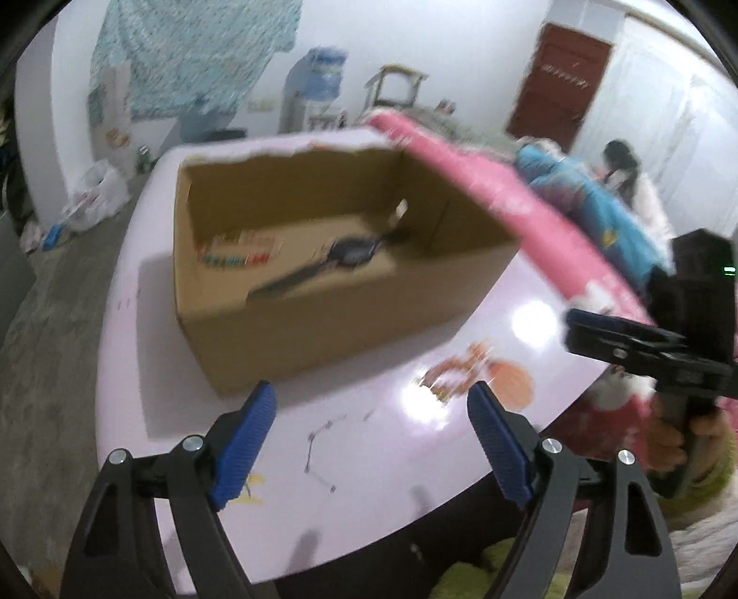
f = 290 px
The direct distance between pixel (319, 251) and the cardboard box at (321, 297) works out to 19.1 centimeters.
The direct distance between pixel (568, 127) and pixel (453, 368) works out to 293.2 centimeters.
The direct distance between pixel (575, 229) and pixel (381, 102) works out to 181.4 centimeters.
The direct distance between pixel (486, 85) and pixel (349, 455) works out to 302.1 centimeters.
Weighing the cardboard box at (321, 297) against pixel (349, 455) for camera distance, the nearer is the cardboard box at (321, 297).
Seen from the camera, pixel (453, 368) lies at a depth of 27.3 centimeters.
